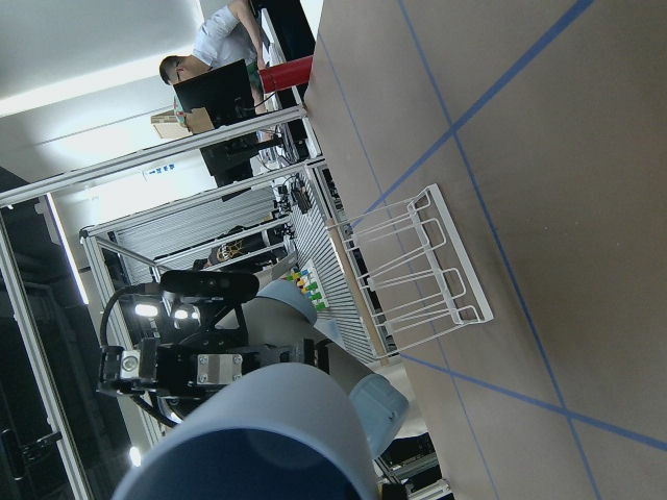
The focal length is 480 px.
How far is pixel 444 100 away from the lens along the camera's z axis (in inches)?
24.95

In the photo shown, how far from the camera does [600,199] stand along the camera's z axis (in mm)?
429

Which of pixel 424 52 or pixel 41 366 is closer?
pixel 424 52

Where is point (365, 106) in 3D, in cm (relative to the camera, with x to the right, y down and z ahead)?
(6.1, -27.4, 93.2)

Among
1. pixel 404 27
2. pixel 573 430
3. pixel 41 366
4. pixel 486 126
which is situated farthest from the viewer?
pixel 41 366

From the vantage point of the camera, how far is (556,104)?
44.0 cm

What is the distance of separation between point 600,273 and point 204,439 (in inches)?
16.54

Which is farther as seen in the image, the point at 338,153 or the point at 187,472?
the point at 338,153

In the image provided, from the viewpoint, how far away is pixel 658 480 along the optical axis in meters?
0.485

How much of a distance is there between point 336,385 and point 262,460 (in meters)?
0.059

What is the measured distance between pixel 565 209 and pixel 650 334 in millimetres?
137

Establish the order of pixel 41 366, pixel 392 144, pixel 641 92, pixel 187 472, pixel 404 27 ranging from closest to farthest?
pixel 187 472 < pixel 641 92 < pixel 404 27 < pixel 392 144 < pixel 41 366

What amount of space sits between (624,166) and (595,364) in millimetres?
236

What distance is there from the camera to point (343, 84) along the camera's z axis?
101.7 cm

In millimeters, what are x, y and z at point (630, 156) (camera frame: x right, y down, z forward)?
(236, -73, 382)

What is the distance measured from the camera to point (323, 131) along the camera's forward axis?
4.321ft

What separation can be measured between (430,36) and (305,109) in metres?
0.873

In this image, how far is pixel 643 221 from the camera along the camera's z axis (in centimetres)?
39.2

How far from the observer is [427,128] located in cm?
70.9

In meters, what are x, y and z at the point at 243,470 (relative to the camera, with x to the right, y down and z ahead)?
(-0.037, 0.091, 0.196)

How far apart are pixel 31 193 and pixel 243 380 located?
4.775 feet

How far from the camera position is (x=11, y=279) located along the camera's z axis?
4.078 ft

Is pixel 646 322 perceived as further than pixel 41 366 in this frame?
No
